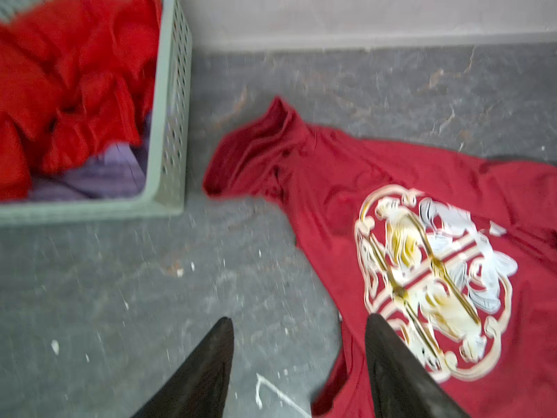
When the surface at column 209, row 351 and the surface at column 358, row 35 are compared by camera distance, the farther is the surface at column 358, row 35.
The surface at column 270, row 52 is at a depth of 330 millimetres.
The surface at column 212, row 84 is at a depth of 321 millimetres.
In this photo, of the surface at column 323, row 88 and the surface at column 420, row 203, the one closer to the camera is the surface at column 420, row 203.
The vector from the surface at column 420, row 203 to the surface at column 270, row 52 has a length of 280 millimetres.
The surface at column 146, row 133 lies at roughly 284 millimetres from the camera.
